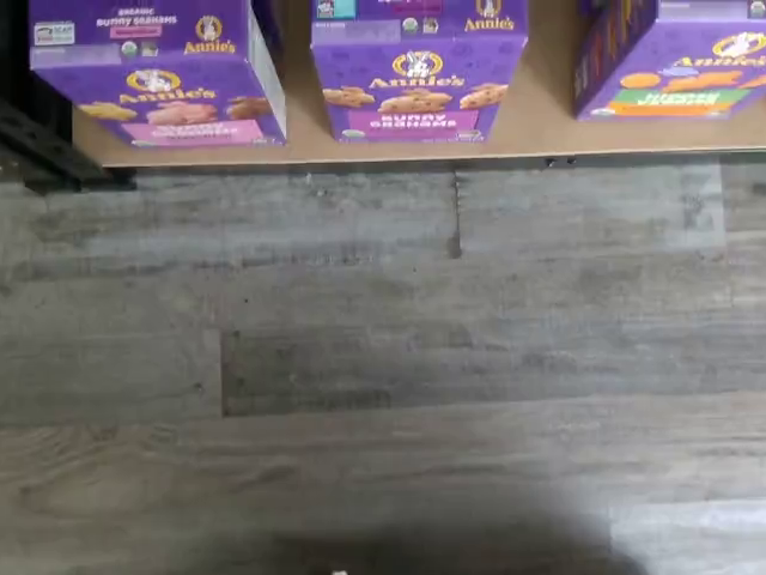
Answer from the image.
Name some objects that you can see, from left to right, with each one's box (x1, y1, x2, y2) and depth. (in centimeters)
1. purple snack box: [30, 0, 286, 147], 47.8 cm
2. brown shelf: [73, 0, 766, 168], 65.9 cm
3. purple snack box: [312, 0, 528, 141], 49.6 cm
4. purple snack box: [574, 0, 766, 120], 52.0 cm

